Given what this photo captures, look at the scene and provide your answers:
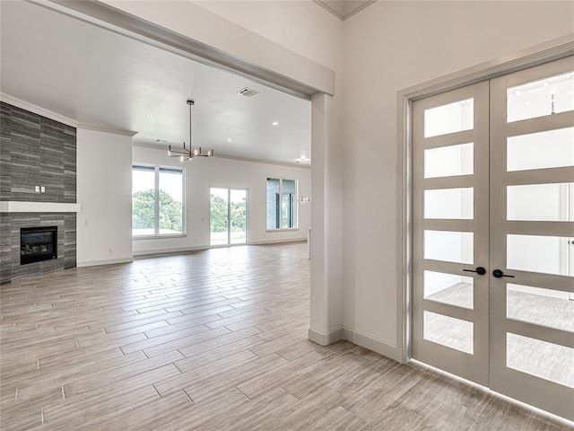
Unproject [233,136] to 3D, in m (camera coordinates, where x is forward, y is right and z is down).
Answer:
(8.34, -1.56, -2.31)

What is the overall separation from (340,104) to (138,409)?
338 cm

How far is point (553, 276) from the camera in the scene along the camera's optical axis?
6.52 feet

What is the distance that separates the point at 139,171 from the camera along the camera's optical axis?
9492 millimetres

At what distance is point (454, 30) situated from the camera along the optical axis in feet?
7.88

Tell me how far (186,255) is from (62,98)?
17.9 feet

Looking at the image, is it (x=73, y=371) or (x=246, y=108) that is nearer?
(x=73, y=371)

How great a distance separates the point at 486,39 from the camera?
2229 mm

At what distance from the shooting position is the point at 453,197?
2555 millimetres

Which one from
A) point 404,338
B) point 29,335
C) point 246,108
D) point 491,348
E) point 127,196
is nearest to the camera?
point 491,348

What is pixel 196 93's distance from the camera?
5199 millimetres

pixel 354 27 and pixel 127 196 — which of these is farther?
pixel 127 196

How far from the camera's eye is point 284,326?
3.64 m

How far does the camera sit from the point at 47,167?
6484 mm

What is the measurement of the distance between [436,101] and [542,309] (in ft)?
6.12

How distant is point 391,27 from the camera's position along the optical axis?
2.84 meters

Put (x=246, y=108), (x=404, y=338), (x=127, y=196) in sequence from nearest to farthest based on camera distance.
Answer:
(x=404, y=338) < (x=246, y=108) < (x=127, y=196)

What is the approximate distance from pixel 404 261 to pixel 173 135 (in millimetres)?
7573

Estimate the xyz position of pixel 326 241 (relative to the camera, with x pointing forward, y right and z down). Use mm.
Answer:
(3094, 422, 286)

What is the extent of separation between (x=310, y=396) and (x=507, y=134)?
8.31 feet

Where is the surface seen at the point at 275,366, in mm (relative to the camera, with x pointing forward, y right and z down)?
(2695, -106, 1425)

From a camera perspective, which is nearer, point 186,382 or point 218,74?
point 186,382

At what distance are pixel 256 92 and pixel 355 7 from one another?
7.86ft
